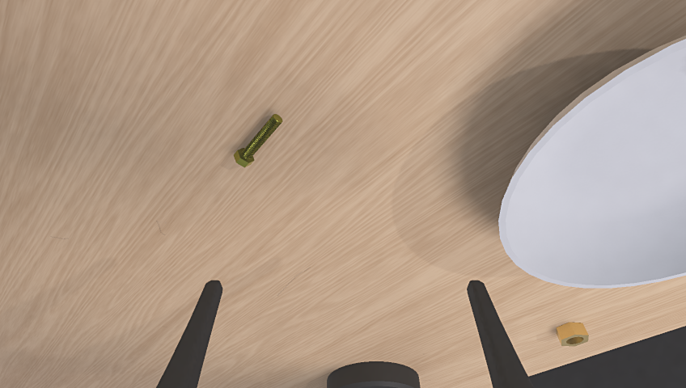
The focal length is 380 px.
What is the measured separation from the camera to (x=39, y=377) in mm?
358

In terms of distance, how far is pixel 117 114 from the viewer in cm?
16.1

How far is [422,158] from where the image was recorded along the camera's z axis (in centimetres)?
17.9

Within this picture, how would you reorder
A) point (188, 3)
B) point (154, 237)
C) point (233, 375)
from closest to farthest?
point (188, 3)
point (154, 237)
point (233, 375)

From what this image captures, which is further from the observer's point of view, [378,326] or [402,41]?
[378,326]

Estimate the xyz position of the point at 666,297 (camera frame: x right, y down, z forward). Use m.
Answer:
(0.230, 0.073, 0.267)

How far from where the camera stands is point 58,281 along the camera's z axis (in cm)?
24.8

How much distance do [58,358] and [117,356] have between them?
0.05 m

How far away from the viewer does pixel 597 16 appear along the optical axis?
5.32 inches

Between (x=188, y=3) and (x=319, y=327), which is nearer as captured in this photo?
(x=188, y=3)

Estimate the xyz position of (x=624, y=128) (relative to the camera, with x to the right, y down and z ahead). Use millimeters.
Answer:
(122, -29, 163)

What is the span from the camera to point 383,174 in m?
0.19

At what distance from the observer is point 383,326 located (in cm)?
29.4

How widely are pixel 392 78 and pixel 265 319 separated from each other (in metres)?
0.21

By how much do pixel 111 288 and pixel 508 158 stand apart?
0.26 m

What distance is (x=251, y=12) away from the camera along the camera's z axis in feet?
0.44

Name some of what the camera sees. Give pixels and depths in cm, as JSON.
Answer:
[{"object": "bolt", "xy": [257, 141], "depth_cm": 16.4}, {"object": "bowl", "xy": [607, 182], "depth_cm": 18.5}, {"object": "nut", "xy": [572, 334], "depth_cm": 28.4}]

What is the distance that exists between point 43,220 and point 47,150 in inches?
2.16
